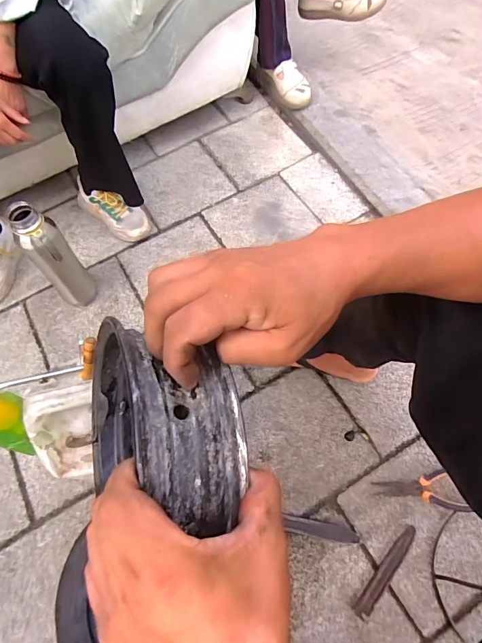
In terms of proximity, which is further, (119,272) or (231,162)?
(231,162)

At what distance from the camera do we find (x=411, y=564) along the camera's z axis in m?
0.69

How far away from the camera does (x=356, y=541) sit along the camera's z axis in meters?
0.71

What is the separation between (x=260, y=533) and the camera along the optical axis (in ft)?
0.77

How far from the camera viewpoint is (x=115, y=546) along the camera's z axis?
0.679ft

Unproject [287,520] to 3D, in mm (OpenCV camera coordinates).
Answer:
(85, 363, 732)

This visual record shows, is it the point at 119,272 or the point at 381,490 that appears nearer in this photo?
the point at 381,490

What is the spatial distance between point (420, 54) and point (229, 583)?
5.131ft

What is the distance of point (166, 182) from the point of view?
1.11m

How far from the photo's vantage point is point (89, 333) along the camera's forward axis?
93.0 cm

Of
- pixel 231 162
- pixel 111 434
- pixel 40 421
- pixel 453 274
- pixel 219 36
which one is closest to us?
pixel 453 274

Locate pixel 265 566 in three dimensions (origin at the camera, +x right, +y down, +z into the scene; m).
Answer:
(0.013, 0.137, 0.224)

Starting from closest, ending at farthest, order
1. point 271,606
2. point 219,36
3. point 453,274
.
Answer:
1. point 271,606
2. point 453,274
3. point 219,36

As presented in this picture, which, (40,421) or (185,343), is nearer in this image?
(185,343)

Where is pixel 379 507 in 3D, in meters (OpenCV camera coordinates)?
(0.254, 0.342, 0.739)

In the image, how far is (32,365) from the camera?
0.89 meters

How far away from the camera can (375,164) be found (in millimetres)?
1067

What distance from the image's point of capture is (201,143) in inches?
46.24

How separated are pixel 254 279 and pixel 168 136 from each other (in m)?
1.07

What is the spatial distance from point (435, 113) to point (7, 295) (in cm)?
127.7

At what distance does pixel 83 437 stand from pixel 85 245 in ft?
2.07

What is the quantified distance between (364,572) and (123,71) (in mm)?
1135

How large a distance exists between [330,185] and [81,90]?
633 mm
